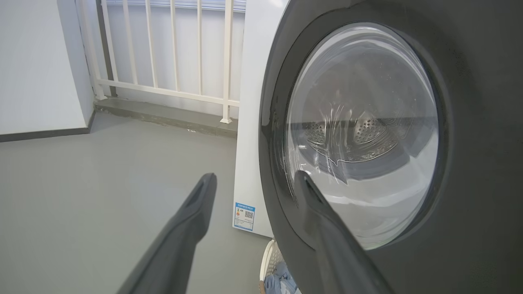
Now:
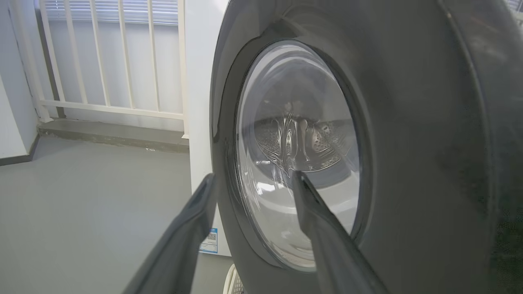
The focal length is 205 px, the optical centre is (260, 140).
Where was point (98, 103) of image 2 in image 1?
[147, 84]
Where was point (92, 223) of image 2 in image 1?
[142, 192]
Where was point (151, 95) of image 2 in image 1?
[195, 79]
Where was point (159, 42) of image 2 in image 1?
[206, 27]
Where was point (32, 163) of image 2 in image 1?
[89, 136]
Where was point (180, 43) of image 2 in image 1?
[226, 27]
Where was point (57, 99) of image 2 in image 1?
[111, 78]
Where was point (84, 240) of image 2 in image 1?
[135, 205]
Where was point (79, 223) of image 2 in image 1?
[131, 190]
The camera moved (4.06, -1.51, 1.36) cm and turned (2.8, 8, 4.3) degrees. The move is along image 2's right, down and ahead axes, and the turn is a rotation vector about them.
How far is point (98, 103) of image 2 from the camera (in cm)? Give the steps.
Match in image 1: (147, 84)
Lens distortion: small
Corrected for the turn = (147, 84) rotated by (-2.8, -8, -4.3) degrees = (104, 100)
Parallax in x = 104 - 98 = 6 px, too small to triangulate
Depth by eye ≈ 125.2 cm
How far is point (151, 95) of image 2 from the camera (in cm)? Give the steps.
Match in image 1: (195, 79)
Lens distortion: small
Corrected for the turn = (195, 79) rotated by (-2.8, -8, -4.3) degrees = (159, 93)
Parallax in x = 159 - 151 = 8 px, too small to triangulate
Depth by eye ≈ 121.9 cm
